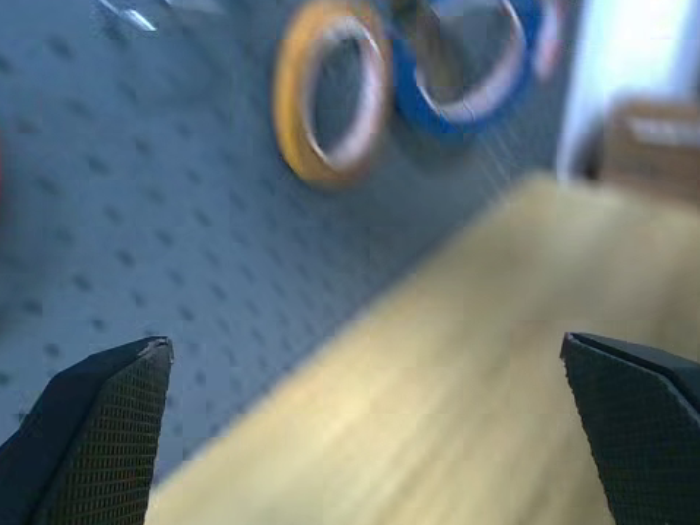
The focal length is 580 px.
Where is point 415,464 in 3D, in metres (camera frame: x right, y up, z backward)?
(0.042, -0.129, -0.362)

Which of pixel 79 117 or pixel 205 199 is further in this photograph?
pixel 205 199

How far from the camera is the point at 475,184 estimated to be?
0.55 metres

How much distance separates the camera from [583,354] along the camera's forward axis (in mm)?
101

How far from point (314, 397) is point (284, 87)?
0.697ft

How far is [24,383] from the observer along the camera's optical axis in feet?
0.77

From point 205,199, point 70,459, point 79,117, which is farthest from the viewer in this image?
point 205,199

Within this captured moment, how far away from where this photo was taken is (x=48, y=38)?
208mm

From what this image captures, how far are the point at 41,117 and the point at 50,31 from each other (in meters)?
0.03

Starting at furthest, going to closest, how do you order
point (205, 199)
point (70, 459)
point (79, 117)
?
1. point (205, 199)
2. point (79, 117)
3. point (70, 459)

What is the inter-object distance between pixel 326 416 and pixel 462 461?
0.09 m

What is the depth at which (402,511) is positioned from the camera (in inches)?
13.20

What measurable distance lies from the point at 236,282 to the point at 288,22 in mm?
140

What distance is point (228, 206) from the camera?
11.99 inches

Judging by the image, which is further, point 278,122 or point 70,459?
point 278,122

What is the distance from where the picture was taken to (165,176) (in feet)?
0.88

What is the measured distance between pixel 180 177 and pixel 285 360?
0.526ft

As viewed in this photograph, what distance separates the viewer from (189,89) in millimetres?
263

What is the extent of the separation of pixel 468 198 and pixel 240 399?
0.972 ft

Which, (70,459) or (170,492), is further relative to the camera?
(170,492)

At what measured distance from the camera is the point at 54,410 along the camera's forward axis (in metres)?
0.07

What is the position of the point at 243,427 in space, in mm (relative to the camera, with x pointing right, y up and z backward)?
(-72, -111, -378)

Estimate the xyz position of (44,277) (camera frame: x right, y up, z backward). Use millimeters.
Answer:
(-127, -6, -233)
